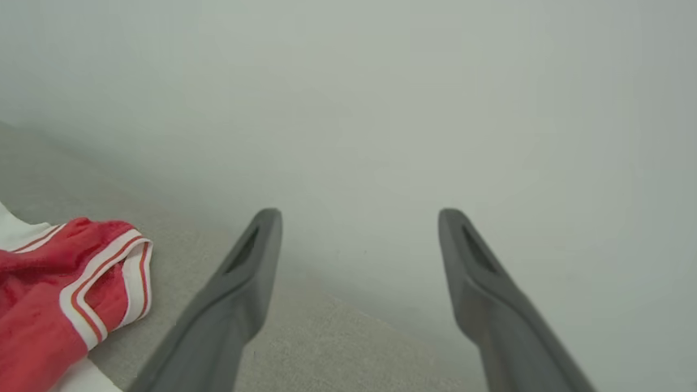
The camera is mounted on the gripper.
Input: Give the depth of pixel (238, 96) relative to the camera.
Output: around 522 mm
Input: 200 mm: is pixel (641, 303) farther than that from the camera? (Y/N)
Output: Y
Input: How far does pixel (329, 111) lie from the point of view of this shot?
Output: around 481 mm
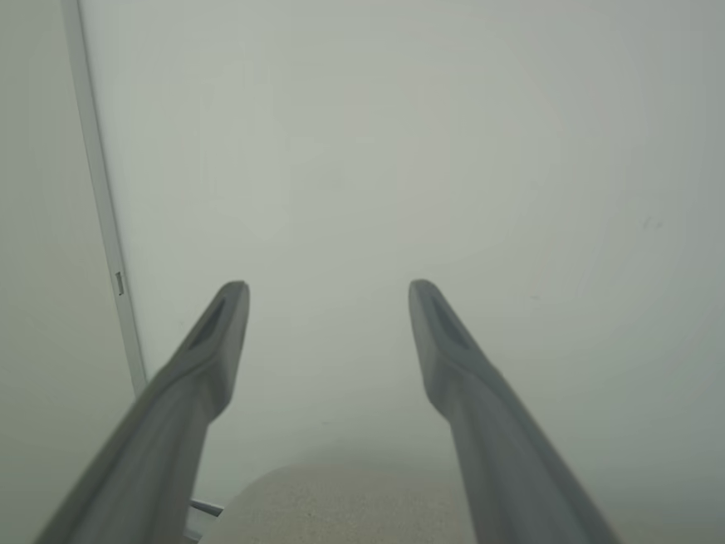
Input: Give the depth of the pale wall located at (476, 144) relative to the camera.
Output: around 458 mm
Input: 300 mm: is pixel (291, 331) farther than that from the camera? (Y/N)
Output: Y
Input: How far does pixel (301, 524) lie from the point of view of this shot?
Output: around 373 mm
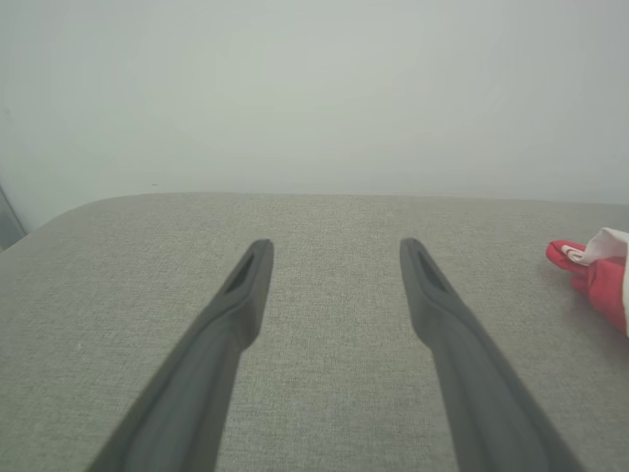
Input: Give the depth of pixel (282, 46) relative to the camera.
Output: around 481 mm
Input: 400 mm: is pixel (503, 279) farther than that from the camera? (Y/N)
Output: N
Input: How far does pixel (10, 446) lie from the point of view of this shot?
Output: around 182 mm
